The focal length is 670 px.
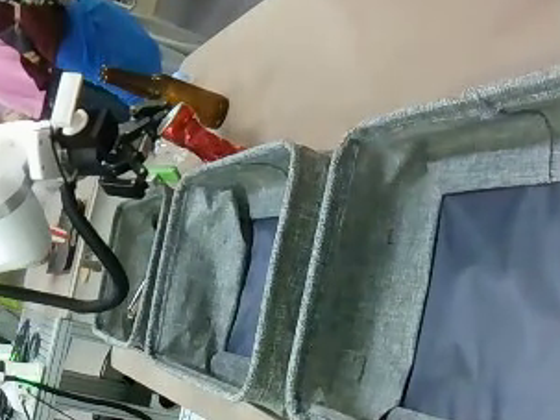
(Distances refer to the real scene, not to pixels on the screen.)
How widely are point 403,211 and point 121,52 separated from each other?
2.133 m

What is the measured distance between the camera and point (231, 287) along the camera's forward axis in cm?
77.4

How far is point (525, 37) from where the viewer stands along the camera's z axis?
1.571ft

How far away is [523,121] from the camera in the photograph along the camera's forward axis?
1.335ft

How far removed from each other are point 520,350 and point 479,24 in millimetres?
276

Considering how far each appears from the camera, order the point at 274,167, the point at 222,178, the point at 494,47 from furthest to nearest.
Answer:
the point at 222,178 → the point at 274,167 → the point at 494,47

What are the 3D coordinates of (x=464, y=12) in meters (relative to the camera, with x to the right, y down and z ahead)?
(0.162, -0.173, 0.554)

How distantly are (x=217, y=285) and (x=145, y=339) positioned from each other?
0.122 metres

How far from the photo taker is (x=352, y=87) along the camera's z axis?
2.256 feet

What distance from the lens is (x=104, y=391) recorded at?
263.2 cm

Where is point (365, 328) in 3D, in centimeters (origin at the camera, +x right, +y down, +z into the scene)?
(6.6, 8.9, 50.4)

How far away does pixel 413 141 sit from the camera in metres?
0.481

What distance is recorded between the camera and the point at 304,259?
0.525 meters

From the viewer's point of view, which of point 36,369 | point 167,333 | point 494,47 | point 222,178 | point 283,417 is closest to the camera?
point 494,47

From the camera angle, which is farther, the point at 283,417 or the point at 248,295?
the point at 248,295

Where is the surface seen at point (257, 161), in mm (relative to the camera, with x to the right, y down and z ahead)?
(-20, -46, 637)

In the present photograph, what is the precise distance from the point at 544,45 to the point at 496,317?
201 mm

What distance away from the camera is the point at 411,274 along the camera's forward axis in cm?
49.9

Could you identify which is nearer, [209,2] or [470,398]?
[470,398]

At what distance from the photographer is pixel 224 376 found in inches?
28.02

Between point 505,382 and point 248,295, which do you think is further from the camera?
point 248,295

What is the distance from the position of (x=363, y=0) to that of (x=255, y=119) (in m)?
0.236

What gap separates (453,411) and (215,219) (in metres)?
0.424
